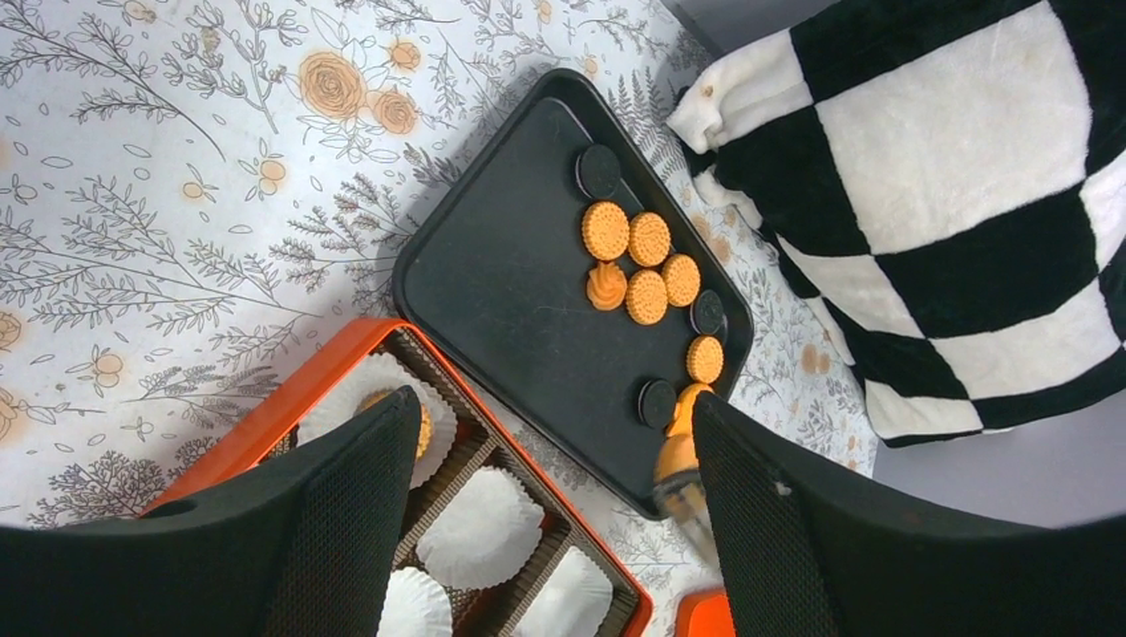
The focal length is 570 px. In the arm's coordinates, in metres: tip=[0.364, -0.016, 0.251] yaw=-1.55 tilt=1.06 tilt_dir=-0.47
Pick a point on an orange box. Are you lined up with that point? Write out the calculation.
Orange box: pixel (287, 400)
Spot straight below the gripper: (303, 359)
Gap right in the picture ~ -0.014 m
Gap up in the picture ~ -0.020 m
Picture right, in the arm's axes = (cos(yaw), sin(yaw)) = (cos(-1.55), sin(-1.55)) = (0.021, -1.000)
Picture up, in the arm's axes = (-sin(yaw), cos(yaw)) = (1.000, 0.021)
Move = gap right * picture right + gap up * picture up = -0.014 * (0.021, -1.000) + (-0.020) * (1.000, 0.021) = (-0.020, 0.014) m
New position = tip + move = (0.364, -0.016) + (-0.020, 0.014) = (0.344, -0.002) m
Length of the move = sqrt((-0.020)**2 + 0.014**2) = 0.024 m
Lined up (within 0.02 m)? 0.024 >= 0.02, so no
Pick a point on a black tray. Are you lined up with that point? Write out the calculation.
Black tray: pixel (517, 292)
Spot straight below the gripper: (303, 359)
Gap right in the picture ~ 0.155 m
Gap up in the picture ~ 0.046 m
Picture right, in the arm's axes = (cos(yaw), sin(yaw)) = (cos(-1.55), sin(-1.55)) = (0.021, -1.000)
Picture up, in the arm's axes = (-sin(yaw), cos(yaw)) = (1.000, 0.021)
Move = gap right * picture right + gap up * picture up = 0.155 * (0.021, -1.000) + 0.046 * (1.000, 0.021) = (0.049, -0.154) m
New position = tip + move = (0.364, -0.016) + (0.049, -0.154) = (0.413, -0.170) m
Length of the move = sqrt(0.049**2 + (-0.154)**2) = 0.162 m
Lined up (within 0.02 m)? 0.162 >= 0.02, so no
